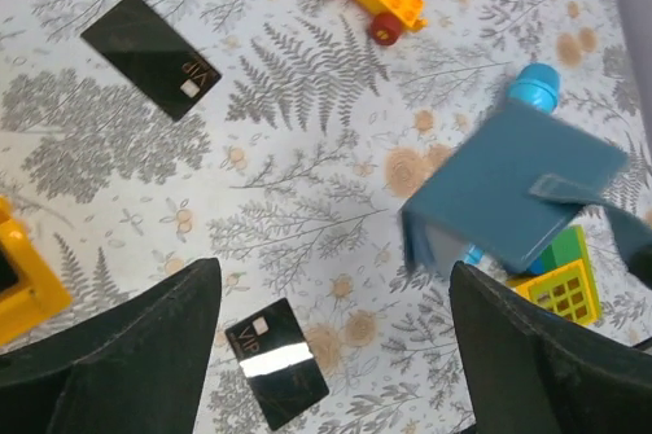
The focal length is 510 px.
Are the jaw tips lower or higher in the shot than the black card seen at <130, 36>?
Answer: Lower.
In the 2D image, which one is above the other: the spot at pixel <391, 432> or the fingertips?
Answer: The fingertips.
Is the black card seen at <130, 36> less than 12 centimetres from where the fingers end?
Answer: No.
